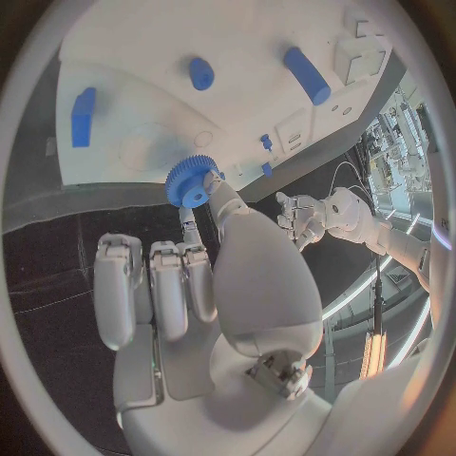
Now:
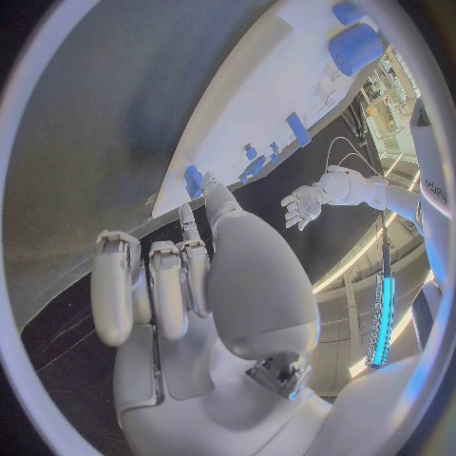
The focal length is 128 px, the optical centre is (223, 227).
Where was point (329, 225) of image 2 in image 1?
[316, 270]
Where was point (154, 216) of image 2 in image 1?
[68, 182]
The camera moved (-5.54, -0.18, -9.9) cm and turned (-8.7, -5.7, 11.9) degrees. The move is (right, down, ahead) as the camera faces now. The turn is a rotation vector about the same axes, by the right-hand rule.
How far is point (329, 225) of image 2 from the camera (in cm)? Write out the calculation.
Same point in image 1: (316, 270)
Lens distortion: too large to triangulate
Estimated depth ≈ 93.3 cm
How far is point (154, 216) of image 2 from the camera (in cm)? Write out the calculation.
Same point in image 1: (68, 182)
Lens distortion: too large to triangulate
Estimated depth ≈ 18.1 cm
